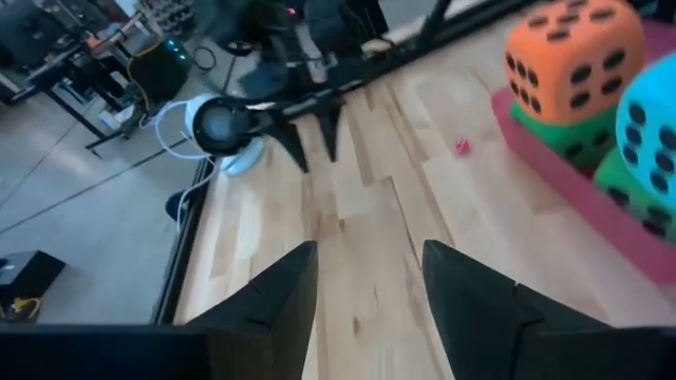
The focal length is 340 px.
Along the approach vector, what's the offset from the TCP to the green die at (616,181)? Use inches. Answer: 6.5 in
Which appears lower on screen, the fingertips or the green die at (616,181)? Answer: The fingertips
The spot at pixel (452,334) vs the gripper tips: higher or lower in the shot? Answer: Lower
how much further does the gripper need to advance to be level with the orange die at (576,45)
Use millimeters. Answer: 192 mm
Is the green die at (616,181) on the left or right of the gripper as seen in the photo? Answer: Right
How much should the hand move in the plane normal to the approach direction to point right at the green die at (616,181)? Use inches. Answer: Right by 8.4 in, down by 1.1 in
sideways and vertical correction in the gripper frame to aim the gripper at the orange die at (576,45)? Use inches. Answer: Right by 6.8 in, up by 2.9 in
